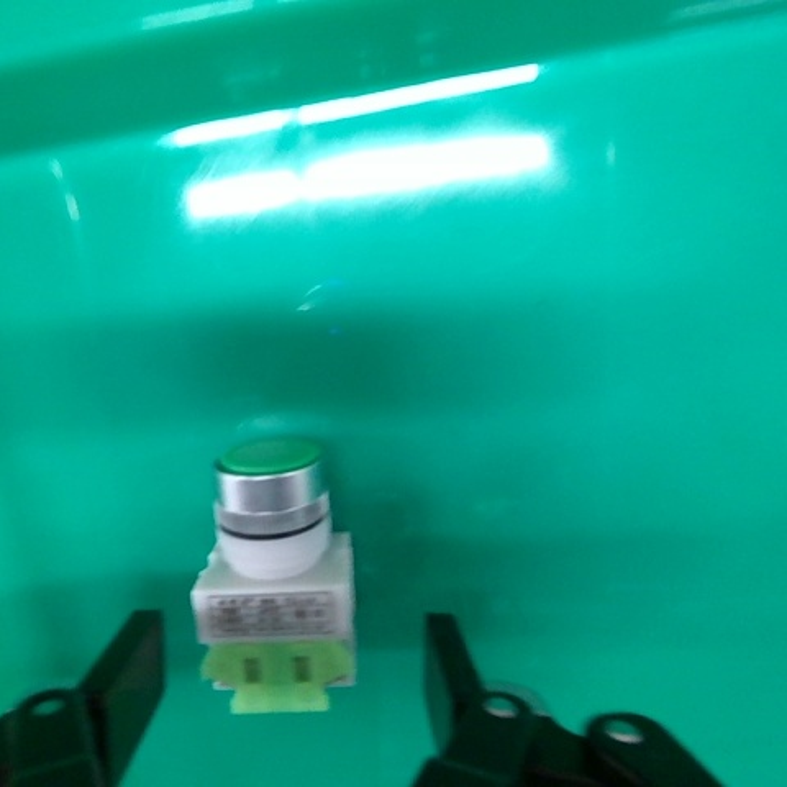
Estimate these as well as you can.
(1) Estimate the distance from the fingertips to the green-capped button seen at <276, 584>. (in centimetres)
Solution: 2.4 centimetres
